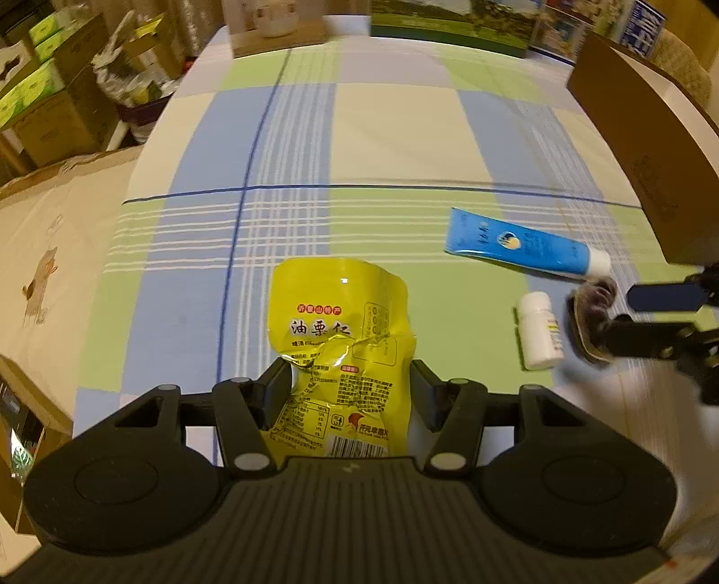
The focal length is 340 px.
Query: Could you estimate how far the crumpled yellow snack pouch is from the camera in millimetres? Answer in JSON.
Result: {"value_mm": 142}
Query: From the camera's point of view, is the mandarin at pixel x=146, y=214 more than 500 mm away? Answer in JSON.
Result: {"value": null}
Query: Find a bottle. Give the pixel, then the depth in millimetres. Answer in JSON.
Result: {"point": [539, 330], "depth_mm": 186}
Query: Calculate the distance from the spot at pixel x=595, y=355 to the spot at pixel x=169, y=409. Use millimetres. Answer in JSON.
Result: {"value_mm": 244}
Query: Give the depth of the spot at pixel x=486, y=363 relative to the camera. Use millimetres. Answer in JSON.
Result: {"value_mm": 202}
